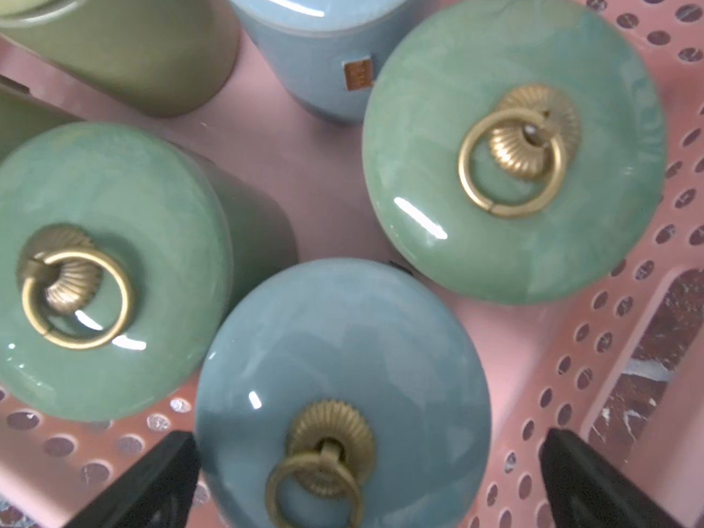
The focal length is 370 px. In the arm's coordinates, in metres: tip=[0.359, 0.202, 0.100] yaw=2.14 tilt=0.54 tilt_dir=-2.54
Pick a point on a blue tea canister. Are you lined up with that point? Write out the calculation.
Blue tea canister: at (340, 371)
Where the gripper would land: (370, 448)
Error right in the image ≈ -0.007 m
Error up in the image ≈ 0.020 m
Image right, in the arm's axes = (cos(yaw), sin(yaw)) = (cos(2.14), sin(2.14)) = (-0.539, 0.842)
Image up, in the arm's axes = (-sin(yaw), cos(yaw)) = (-0.842, -0.539)
Move = error right × image right + error up × image up = -0.007 × (-0.539, 0.842) + 0.020 × (-0.842, -0.539) = (-0.013, -0.017) m
New position = tip + move = (0.359, 0.202) + (-0.013, -0.017) = (0.346, 0.185) m
Length of the move = √((-0.013)² + (-0.017)²) = 0.021 m
Lined up (within 0.02 m)? 0.021 ≥ 0.02, so no
